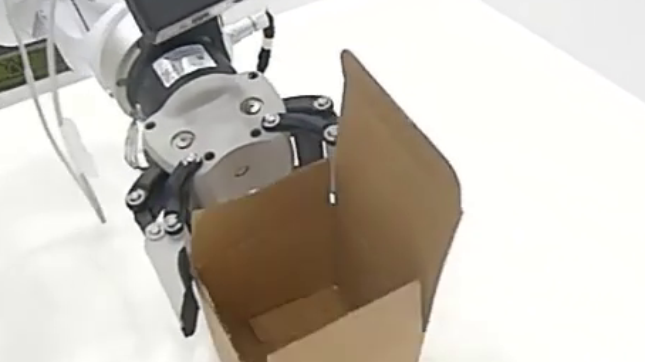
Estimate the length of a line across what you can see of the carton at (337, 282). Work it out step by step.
Actual size ≈ 11.6 cm
Endpoints: (244, 198), (418, 355)
Size in the image = sqrt((418 - 244)^2 + (355 - 198)^2) = 234 px
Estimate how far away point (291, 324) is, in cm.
39.5
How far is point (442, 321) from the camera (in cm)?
39.6
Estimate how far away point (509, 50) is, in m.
0.587
